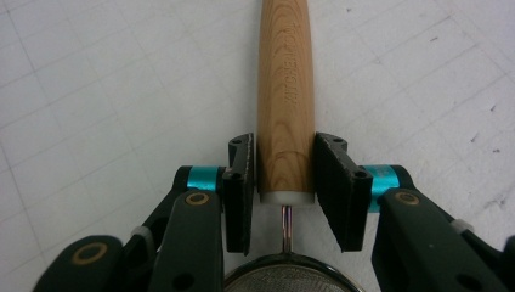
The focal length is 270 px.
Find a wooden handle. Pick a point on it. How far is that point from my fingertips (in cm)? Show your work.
Where the fingertips would meet: pixel (278, 161), depth ~ 11.2 cm
Wooden handle: pixel (284, 94), depth ~ 9.5 cm
Ahead = object depth - fingertip depth = 9.5 - 11.2 = -1.7 cm
Right of the fingertips ~ 0.1 cm
Down from the fingertips ~ -2.5 cm
Distance = sqrt(ahead**2 + right**2 + down**2) = sqrt((-1.7)**2 + 0.1**2 + (-2.5)**2) = 3.0 cm
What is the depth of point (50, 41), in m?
0.135
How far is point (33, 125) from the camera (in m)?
0.124
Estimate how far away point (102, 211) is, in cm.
11.4
